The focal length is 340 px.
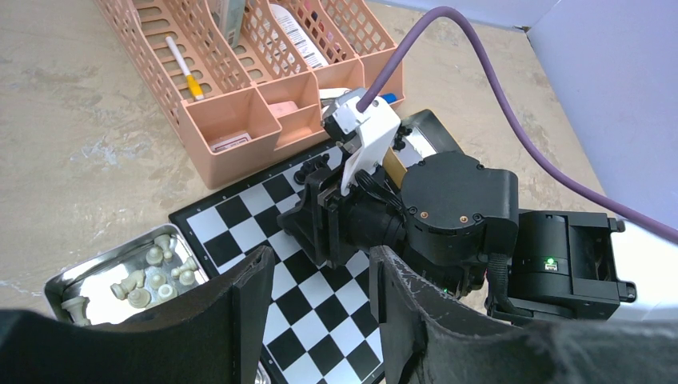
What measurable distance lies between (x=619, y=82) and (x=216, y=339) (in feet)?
3.10

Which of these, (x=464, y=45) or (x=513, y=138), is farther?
(x=464, y=45)

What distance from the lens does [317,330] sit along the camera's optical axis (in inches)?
14.98

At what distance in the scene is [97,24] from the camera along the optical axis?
441 mm

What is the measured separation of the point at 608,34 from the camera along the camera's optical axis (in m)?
0.75

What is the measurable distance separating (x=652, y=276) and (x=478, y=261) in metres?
0.10

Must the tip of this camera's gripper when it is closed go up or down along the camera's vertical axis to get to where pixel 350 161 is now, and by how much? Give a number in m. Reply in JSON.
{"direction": "up", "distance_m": 0.051}

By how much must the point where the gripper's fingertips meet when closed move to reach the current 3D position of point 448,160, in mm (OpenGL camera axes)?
(74, 47, -68)

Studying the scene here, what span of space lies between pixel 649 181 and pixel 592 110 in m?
0.20

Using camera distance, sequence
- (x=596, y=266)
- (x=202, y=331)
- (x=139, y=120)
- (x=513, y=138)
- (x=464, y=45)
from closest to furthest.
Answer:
(x=202, y=331)
(x=596, y=266)
(x=139, y=120)
(x=513, y=138)
(x=464, y=45)

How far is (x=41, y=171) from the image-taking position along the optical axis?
13.98 inches

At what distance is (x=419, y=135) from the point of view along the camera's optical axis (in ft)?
1.89

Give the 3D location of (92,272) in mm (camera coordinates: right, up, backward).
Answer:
(-243, -74, -328)

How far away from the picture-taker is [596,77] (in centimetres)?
77.4

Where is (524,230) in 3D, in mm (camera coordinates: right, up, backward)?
(133, -25, -250)

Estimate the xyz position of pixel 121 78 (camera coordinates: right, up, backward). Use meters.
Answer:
(-0.278, 0.145, -0.425)

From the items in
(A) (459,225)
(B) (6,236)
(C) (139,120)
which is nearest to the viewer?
(A) (459,225)

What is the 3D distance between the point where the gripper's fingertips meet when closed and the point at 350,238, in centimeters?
15.7

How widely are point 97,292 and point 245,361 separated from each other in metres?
0.31

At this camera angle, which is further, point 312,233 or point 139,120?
point 139,120

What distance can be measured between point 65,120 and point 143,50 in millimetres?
118

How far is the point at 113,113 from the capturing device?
1.330 feet

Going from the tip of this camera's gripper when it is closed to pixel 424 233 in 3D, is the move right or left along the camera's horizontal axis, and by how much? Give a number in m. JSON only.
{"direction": "right", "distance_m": 0.056}

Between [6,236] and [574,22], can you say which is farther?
[574,22]

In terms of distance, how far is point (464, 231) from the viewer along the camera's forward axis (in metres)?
0.19

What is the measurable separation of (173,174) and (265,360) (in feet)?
0.77

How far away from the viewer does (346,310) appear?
40.2cm
